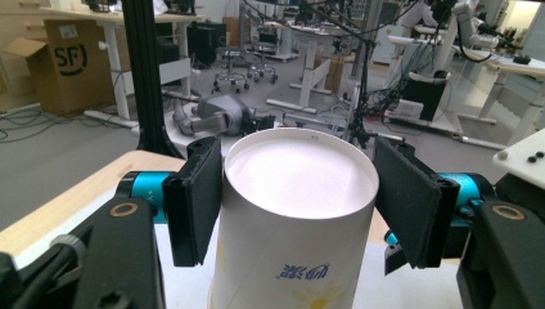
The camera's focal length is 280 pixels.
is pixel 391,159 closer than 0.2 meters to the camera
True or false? true
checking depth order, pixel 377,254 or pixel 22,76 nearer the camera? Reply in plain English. Looking at pixel 377,254 and pixel 22,76, what sits nearer the lens is pixel 377,254.
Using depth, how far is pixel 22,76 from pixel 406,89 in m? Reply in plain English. The direct distance between pixel 22,76 and pixel 406,89 works out to 3.06 meters.
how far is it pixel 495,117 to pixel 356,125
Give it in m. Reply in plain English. Pixel 495,117 and pixel 356,125 are 2.25 meters apart.
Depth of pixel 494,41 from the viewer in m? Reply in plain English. The camera is separated from pixel 494,41 by 1.97 meters.
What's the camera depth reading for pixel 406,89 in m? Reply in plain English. The scene depth at pixel 406,89 is 2.46 meters.
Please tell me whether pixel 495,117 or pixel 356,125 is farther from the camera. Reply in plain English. Of pixel 495,117 and pixel 356,125, the more distant from the viewpoint is pixel 495,117.
